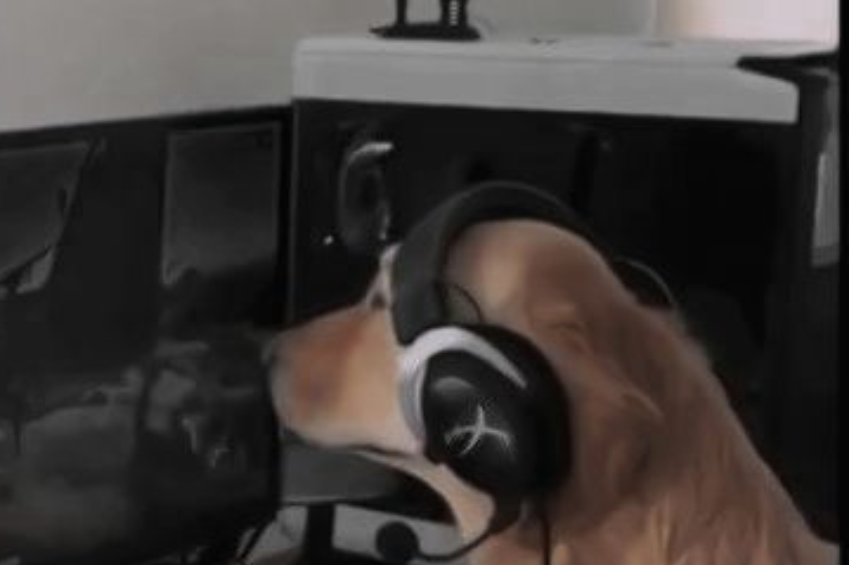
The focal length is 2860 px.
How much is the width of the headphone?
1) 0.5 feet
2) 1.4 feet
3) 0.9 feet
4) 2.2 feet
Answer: 1
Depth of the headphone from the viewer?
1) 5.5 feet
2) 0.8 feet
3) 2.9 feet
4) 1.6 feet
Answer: 1
